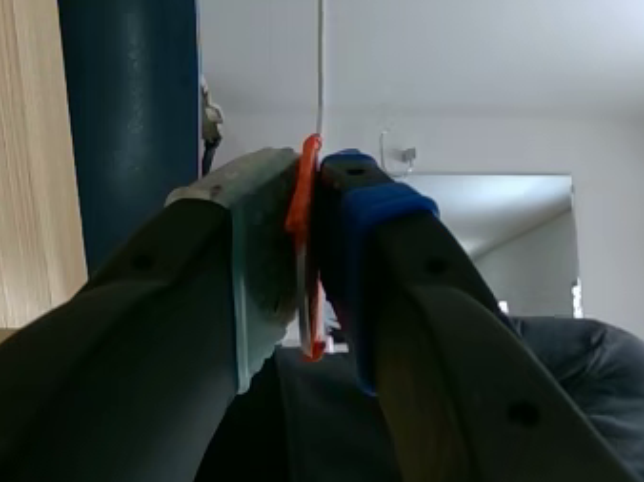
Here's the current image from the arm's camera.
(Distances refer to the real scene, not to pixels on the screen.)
The segment joining point (423, 98) and point (475, 172) has a length of 36 cm.
The image puts point (138, 4) at a depth of 56 cm.
Of point (582, 107) and point (288, 31), the one farther from the camera is point (582, 107).
The estimated depth of point (475, 172) from the camera is 265 cm.
The camera sees point (119, 174) at a depth of 59 cm.
Measured in 3D, the distance from point (119, 174) to point (138, 4) is 13 cm.
Point (423, 98) sits 249 cm from the camera.
